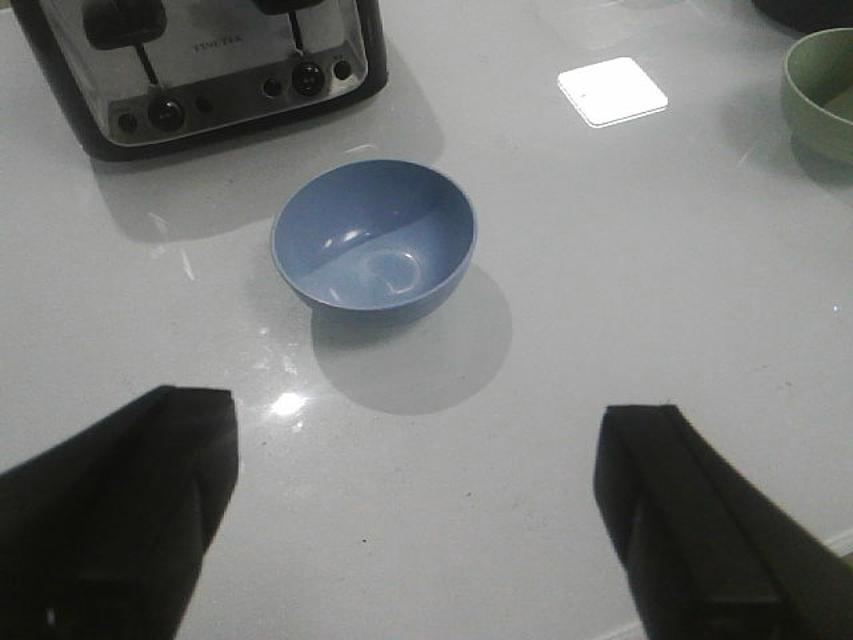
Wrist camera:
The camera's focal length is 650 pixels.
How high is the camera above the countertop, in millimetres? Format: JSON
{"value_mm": 362}
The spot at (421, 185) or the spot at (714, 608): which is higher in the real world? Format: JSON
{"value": "spot at (714, 608)"}
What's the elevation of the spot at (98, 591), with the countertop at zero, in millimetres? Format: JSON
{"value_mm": 290}
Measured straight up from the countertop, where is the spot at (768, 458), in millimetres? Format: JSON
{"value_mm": 0}
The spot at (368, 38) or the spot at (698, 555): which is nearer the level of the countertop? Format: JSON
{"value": "spot at (368, 38)"}
